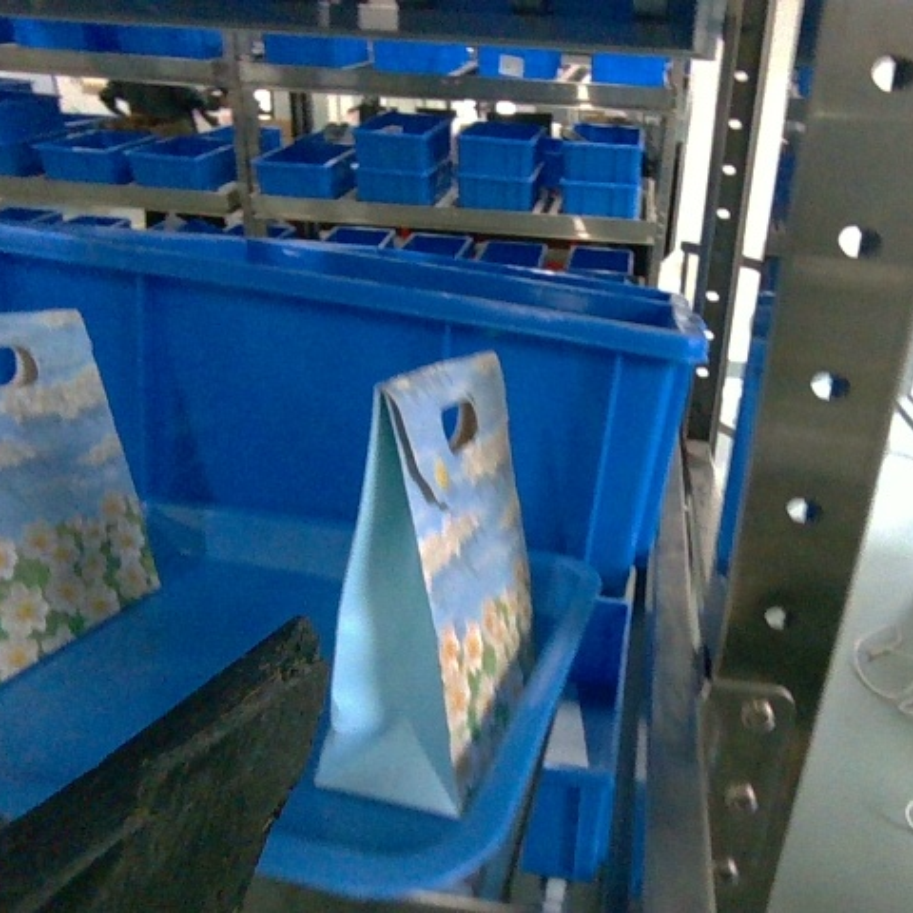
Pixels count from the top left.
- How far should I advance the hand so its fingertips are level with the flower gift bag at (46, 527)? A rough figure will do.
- Around 21cm to go.
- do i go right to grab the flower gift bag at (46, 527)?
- No
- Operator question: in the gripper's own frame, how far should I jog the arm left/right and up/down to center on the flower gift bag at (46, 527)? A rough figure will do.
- You'd move 25cm left and 13cm down.
